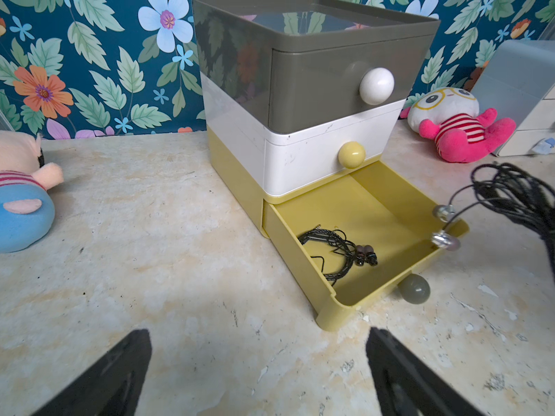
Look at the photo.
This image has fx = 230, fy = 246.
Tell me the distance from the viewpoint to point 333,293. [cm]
Close to 21.1 centimeters.
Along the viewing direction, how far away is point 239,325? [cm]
It's about 23.9 centimeters away.
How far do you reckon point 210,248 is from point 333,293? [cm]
Straight line: 16.5 centimeters.
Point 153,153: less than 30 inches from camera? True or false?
True
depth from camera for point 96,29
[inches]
14.9 inches, roughly.
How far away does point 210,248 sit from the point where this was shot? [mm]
Depth: 299 millimeters.
